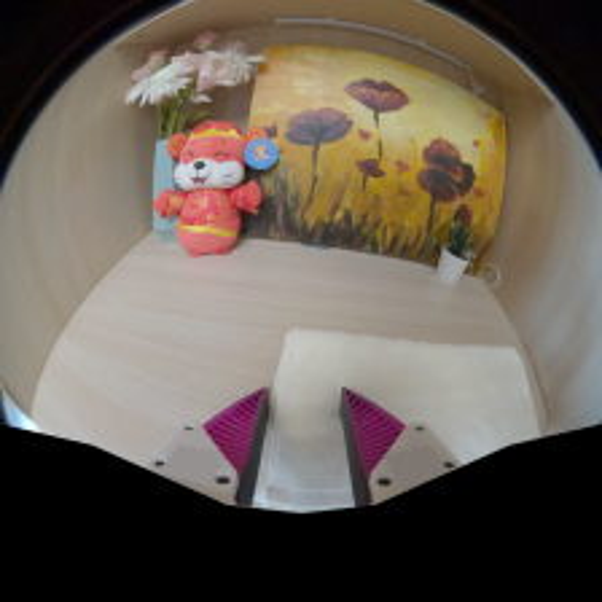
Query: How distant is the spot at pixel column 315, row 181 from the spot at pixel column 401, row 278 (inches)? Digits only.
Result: 8.1
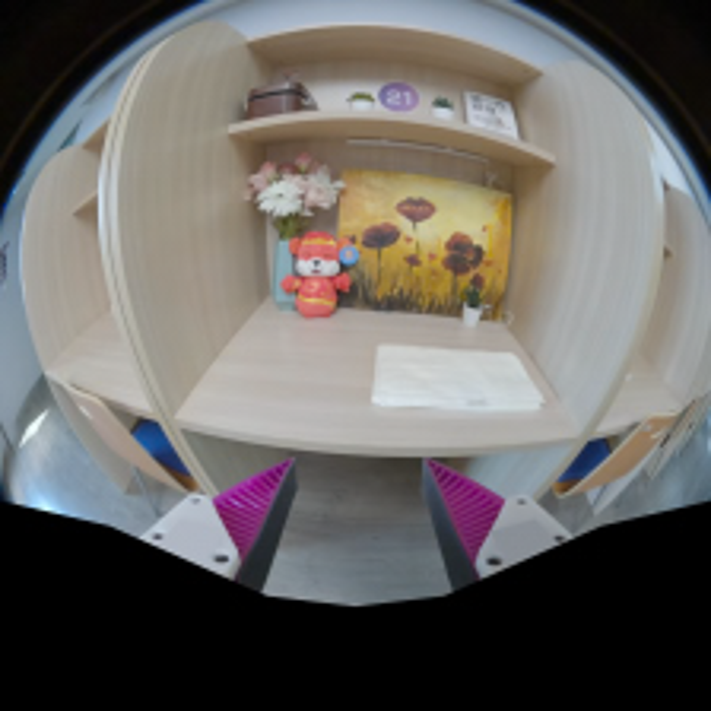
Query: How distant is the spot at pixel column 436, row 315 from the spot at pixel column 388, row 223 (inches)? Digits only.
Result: 11.3
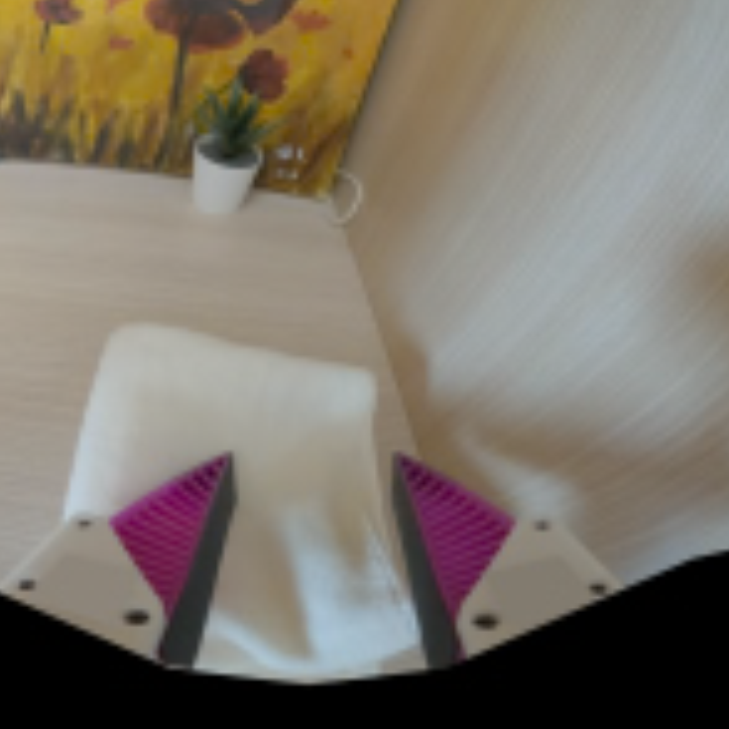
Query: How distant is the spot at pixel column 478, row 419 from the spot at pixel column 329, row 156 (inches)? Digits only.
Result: 11.0
